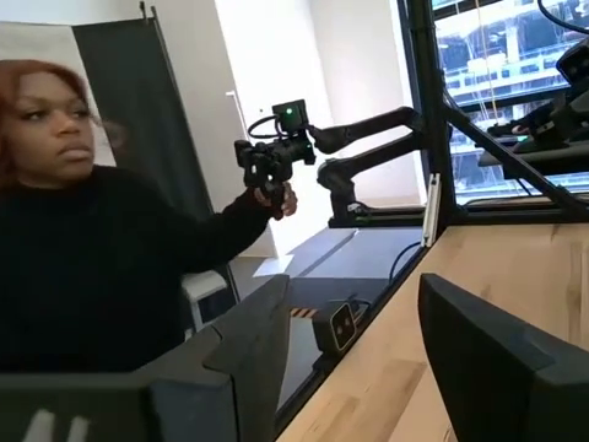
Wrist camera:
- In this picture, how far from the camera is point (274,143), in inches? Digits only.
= 33.2
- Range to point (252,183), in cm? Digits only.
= 83.4
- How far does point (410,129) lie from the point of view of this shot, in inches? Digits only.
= 35.0
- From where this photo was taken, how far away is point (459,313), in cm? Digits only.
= 7.9
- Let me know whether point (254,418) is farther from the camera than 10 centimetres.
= no
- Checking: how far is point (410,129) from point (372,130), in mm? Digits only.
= 85
